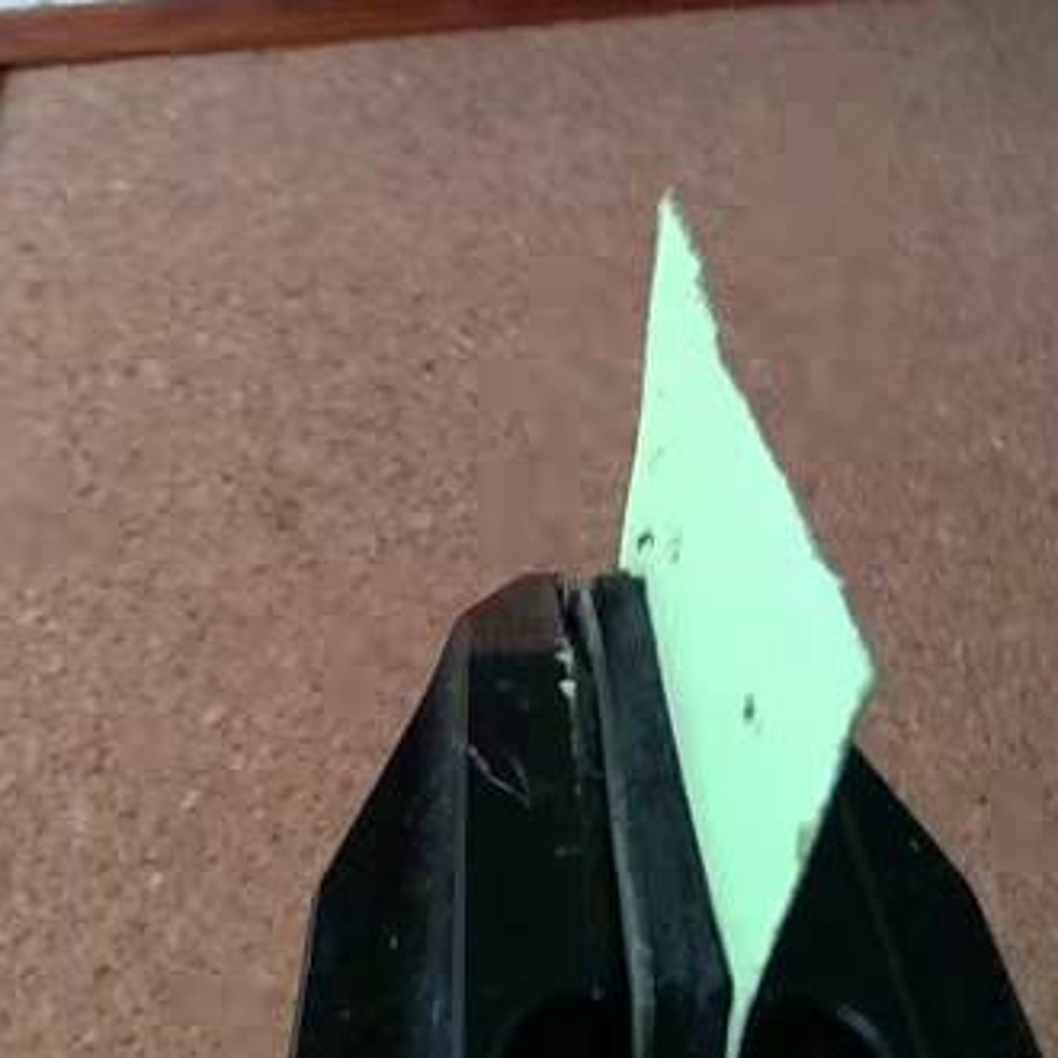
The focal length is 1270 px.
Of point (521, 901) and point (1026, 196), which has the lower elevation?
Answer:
point (1026, 196)
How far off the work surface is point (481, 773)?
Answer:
approximately 10.9 centimetres
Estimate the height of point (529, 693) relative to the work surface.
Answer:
approximately 10.6 centimetres
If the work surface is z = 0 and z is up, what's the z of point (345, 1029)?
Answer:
approximately 11.2 centimetres
